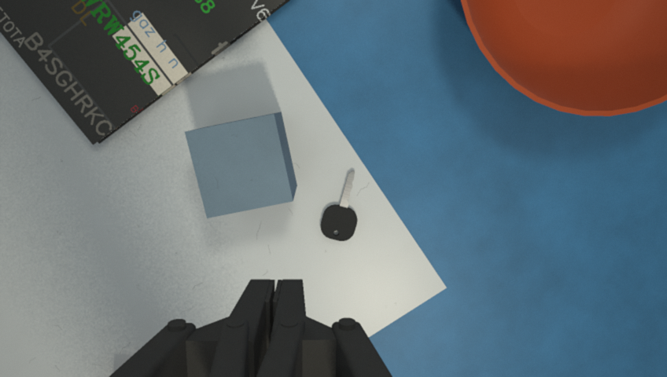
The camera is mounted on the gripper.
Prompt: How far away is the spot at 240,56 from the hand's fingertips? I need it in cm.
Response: 20.1 cm.

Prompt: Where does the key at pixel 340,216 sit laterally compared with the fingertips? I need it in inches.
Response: 1.2 in right.

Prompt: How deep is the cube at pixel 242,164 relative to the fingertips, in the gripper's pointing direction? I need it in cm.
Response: 11.8 cm.

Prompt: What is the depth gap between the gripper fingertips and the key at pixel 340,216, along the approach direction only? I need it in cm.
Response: 16.7 cm.

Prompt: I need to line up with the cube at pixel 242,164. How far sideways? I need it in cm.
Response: 3.0 cm left.

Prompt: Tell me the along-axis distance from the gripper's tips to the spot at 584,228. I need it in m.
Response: 0.171 m.

